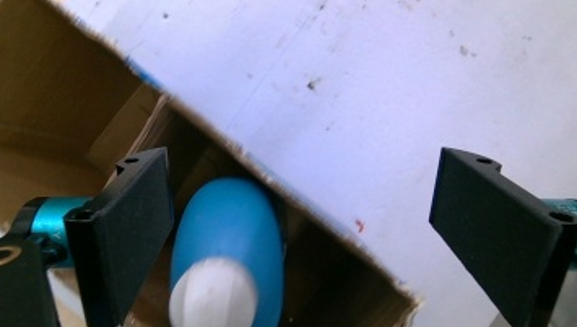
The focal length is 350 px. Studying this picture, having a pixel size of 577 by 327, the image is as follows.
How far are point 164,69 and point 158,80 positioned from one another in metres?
0.01

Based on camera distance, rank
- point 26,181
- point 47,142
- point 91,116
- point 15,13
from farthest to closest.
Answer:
1. point 91,116
2. point 47,142
3. point 26,181
4. point 15,13

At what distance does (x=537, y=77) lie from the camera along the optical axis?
0.33 m

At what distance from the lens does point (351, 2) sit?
0.33 meters

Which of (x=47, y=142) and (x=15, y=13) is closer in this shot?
(x=15, y=13)

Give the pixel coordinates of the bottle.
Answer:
(228, 235)

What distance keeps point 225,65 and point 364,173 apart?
0.540 feet

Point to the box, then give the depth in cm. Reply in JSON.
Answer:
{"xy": [33, 113], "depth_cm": 24.0}

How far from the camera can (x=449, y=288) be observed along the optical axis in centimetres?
32.4

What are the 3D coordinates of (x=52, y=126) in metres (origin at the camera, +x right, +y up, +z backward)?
(-0.185, 0.029, -0.267)

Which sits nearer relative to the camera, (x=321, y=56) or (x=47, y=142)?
(x=47, y=142)

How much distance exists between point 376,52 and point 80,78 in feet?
0.83

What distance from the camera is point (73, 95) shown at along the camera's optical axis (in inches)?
10.41

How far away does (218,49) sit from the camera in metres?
0.33

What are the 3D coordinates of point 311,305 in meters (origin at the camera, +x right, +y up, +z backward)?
(0.020, -0.126, -0.315)

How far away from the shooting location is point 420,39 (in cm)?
33.3

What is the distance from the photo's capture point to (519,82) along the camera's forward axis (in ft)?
1.09

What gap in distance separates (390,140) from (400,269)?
11.7cm

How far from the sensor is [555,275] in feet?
0.23
